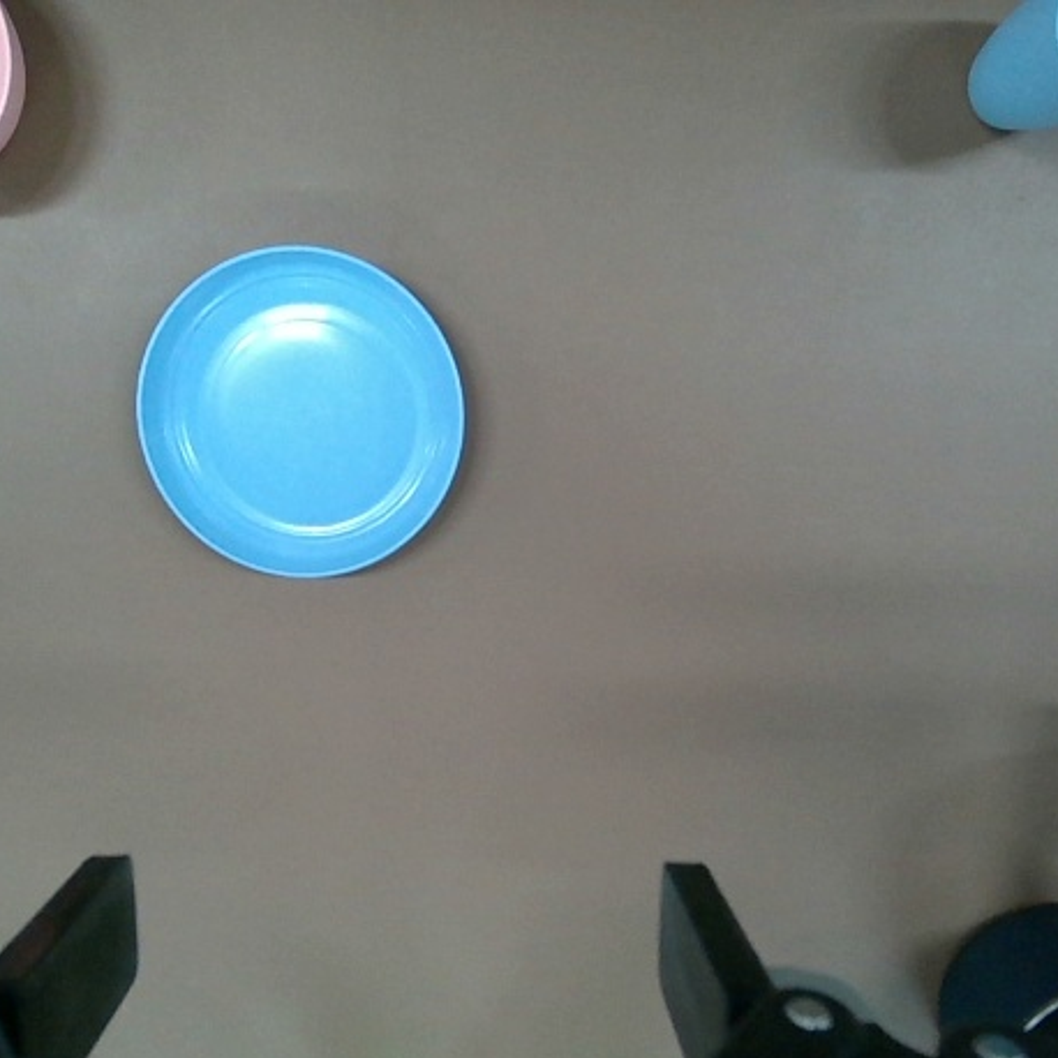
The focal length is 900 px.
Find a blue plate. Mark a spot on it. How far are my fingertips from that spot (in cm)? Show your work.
Where the fingertips would meet: pixel (406, 883), depth ≈ 16.4 cm
Blue plate: pixel (301, 414), depth ≈ 55.7 cm
Ahead = object depth - fingertip depth = 55.7 - 16.4 = 39.3 cm
Right of the fingertips ≈ -9.1 cm
Down from the fingertips ≈ -14.9 cm
Distance = sqrt(ahead^2 + right^2 + down^2) = sqrt(39.3^2 + (-9.1)^2 + (-14.9)^2) = 43.0 cm
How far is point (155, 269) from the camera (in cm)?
54.7
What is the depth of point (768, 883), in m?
0.623
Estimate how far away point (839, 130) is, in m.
0.521
